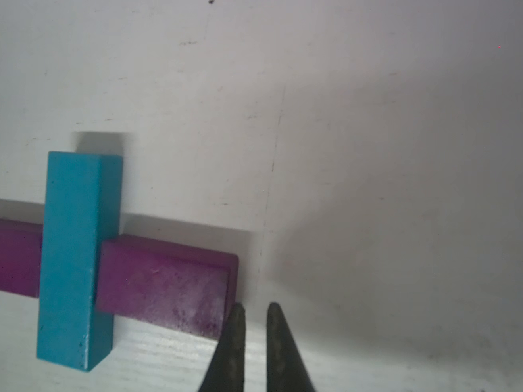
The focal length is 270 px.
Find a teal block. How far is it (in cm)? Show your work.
Position in the image: (73, 260)
Edge pixels: (73, 368), (85, 153)
Size in pixels = √((85 − 73)² + (368 − 153)²) = 215 px
Physical size ≈ 8.9 cm
Depth = focal length × physical size / size in pixels = 270 × 8.9 / 215 = 11.2 cm
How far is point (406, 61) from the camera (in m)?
0.10
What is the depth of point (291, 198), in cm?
11.3
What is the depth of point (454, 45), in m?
0.10
